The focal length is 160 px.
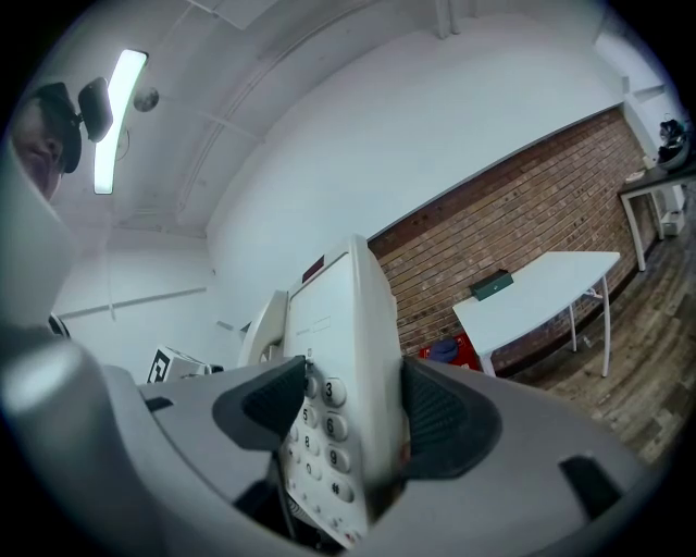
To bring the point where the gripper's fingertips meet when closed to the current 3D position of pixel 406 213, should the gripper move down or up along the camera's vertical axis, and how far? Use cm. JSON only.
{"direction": "up", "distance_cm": 46.4}

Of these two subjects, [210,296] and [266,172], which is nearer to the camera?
[266,172]

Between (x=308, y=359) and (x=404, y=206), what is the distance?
105.4 cm

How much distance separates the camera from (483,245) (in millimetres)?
900

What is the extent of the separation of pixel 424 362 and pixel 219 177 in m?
2.536

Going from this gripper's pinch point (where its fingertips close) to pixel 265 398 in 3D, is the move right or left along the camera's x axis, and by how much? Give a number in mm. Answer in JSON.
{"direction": "left", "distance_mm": 28}

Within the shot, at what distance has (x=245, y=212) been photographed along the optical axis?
5.059 ft

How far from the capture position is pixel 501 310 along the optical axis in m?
0.619

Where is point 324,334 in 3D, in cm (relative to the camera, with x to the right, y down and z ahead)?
(-1.6, 3.3, 9.6)

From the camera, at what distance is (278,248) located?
4.544ft

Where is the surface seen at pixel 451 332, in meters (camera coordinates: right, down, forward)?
(0.718, 0.374, 1.039)

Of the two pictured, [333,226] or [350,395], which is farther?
[333,226]

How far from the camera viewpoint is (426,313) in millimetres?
1102

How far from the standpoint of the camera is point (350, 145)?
3.340 feet

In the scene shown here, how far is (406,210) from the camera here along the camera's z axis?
0.948m

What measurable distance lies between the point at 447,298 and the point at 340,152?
1.313 meters

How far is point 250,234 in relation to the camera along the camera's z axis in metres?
1.528

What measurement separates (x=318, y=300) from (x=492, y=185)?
136.3 cm

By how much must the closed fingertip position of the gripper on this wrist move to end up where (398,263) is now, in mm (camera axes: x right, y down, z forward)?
(346, -169, 1041)

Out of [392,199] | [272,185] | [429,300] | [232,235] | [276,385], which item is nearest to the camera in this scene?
[276,385]

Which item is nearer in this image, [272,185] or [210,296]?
[272,185]

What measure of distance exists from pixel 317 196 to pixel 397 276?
0.862 m

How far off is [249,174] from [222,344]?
6.714 feet

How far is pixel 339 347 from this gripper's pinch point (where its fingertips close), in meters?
0.029

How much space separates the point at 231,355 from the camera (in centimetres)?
170.3

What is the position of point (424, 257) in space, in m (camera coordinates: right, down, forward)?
(0.505, -0.156, 1.070)

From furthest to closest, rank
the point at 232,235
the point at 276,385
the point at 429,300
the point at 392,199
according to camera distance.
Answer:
the point at 232,235 → the point at 429,300 → the point at 392,199 → the point at 276,385
